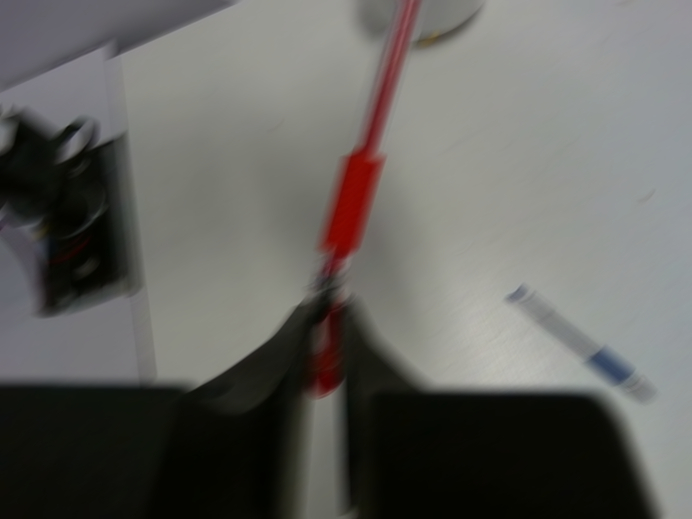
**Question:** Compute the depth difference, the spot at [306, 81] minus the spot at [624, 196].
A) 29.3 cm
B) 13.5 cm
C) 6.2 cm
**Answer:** B)

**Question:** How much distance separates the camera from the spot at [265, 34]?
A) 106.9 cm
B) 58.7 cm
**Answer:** B)

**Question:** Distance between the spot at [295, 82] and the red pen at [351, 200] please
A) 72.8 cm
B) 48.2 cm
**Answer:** B)

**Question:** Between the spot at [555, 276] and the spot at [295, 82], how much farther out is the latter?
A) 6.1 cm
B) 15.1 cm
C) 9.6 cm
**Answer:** B)

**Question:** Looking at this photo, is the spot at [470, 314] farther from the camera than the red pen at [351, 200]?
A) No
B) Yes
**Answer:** B)

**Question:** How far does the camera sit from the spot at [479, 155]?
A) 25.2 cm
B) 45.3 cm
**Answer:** B)

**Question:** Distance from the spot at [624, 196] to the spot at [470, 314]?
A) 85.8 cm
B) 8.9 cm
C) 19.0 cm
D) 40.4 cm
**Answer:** C)

